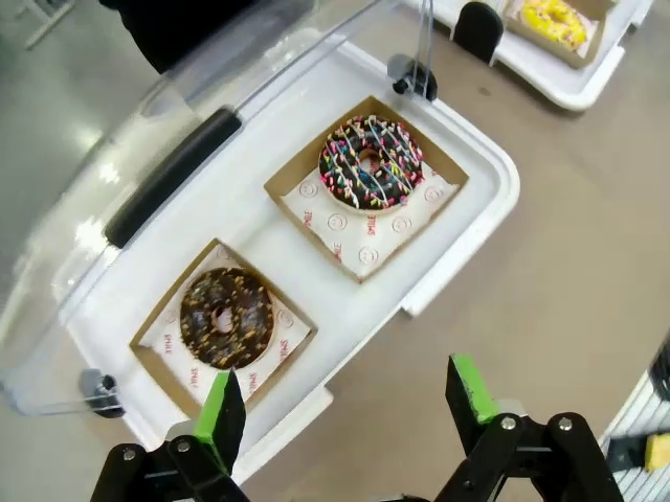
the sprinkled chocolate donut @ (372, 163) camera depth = 0.340 m
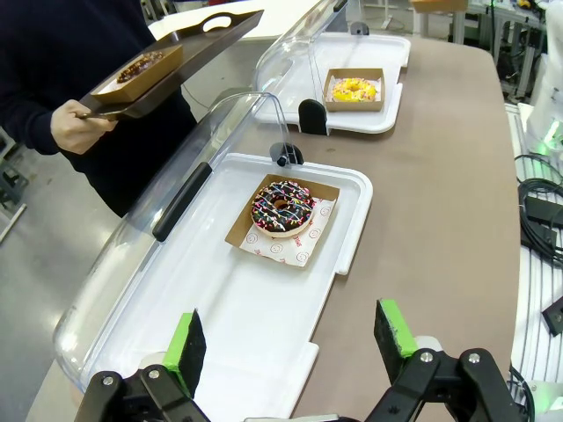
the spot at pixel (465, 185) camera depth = 0.474 m
